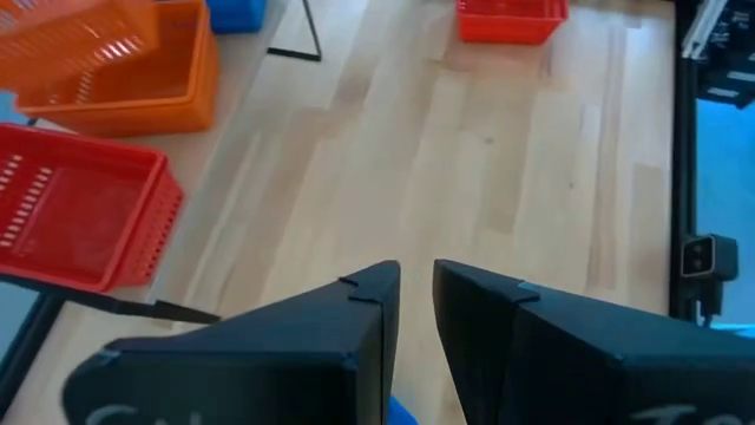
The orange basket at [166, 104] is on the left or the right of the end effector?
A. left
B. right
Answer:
A
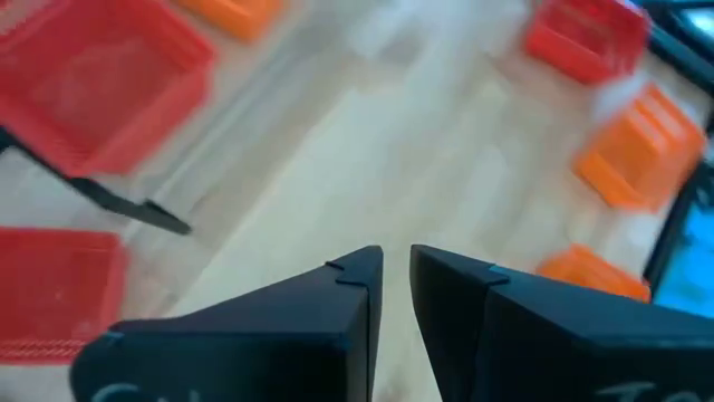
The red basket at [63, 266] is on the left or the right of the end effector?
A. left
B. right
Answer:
A
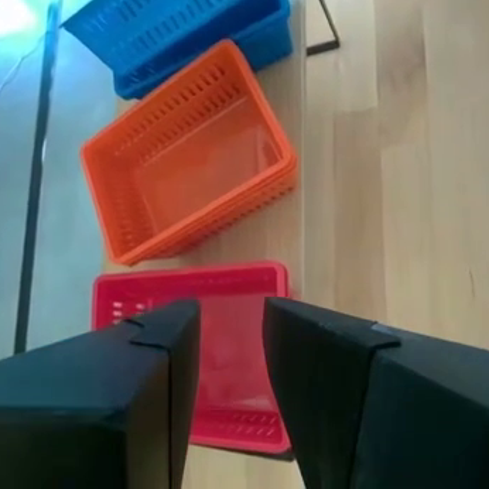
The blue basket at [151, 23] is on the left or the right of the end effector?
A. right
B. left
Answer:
B
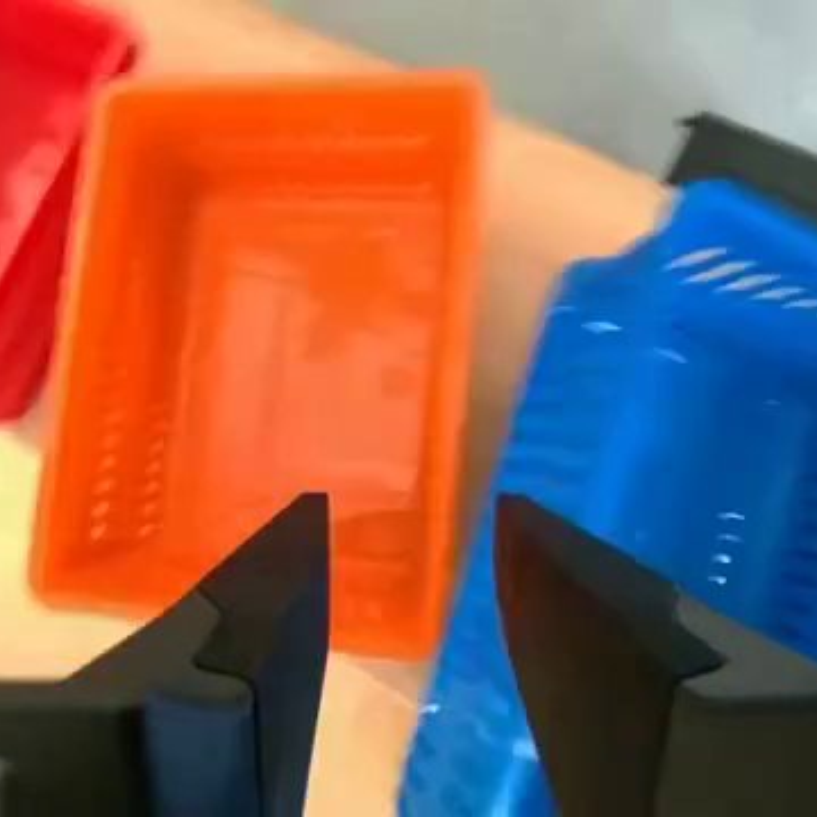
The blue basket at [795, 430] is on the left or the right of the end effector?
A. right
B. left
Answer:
A
